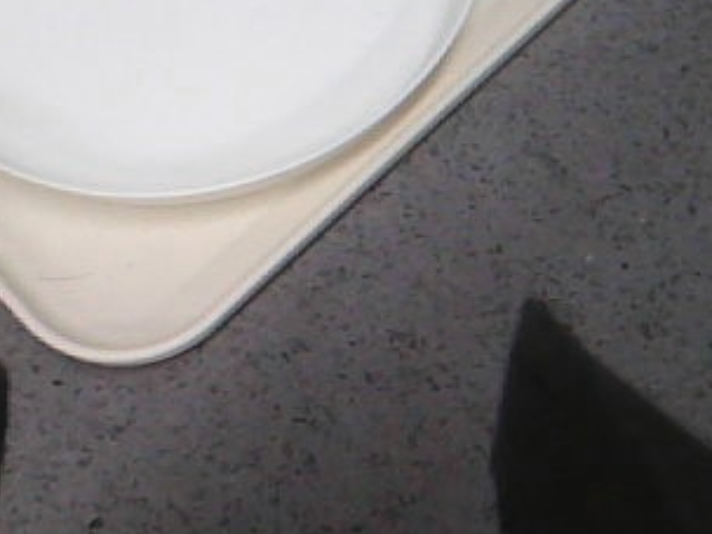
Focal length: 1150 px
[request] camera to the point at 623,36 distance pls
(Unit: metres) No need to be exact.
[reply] 0.33 metres
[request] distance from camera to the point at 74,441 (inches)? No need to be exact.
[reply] 11 inches
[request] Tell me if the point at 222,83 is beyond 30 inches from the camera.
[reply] No
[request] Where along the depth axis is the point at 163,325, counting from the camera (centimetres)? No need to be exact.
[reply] 30 centimetres
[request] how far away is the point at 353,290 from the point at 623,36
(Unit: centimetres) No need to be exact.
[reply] 11 centimetres
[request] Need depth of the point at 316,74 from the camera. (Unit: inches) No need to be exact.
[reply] 13 inches
